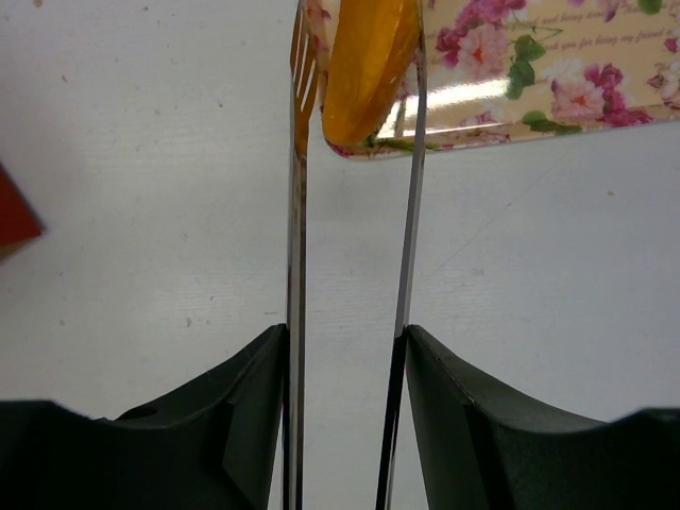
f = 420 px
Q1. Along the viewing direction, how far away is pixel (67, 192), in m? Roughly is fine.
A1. It's 0.29 metres away.

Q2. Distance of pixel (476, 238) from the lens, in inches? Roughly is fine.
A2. Approximately 11 inches.

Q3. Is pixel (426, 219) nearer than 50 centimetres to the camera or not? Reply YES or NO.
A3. YES.

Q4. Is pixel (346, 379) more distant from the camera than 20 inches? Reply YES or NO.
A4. NO.

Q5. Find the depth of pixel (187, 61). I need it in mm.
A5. Roughly 270 millimetres.

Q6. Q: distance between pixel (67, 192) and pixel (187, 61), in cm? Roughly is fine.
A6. Estimated: 13 centimetres.

